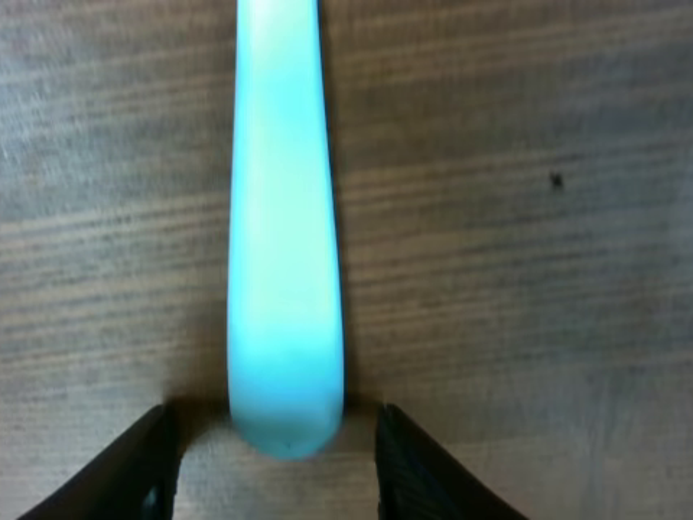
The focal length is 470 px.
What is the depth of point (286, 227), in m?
0.084
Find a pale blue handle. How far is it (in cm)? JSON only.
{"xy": [283, 276], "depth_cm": 8.5}
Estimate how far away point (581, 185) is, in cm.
8.7
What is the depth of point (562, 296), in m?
0.092
